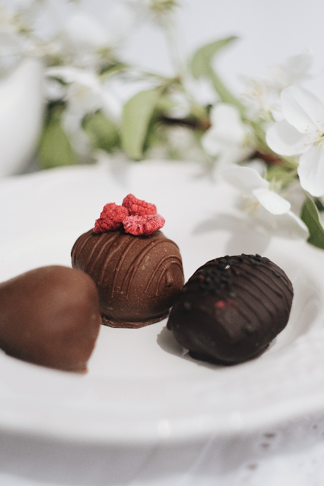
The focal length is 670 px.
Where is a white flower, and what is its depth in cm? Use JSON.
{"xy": [81, 101], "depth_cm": 24.7}
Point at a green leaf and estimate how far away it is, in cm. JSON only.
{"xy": [209, 71], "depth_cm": 27.8}
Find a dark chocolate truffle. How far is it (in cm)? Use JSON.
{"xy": [231, 309], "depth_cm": 18.0}
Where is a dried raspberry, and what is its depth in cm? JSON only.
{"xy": [143, 224], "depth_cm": 20.5}
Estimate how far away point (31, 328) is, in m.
0.177
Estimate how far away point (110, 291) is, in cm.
20.2
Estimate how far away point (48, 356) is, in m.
0.175
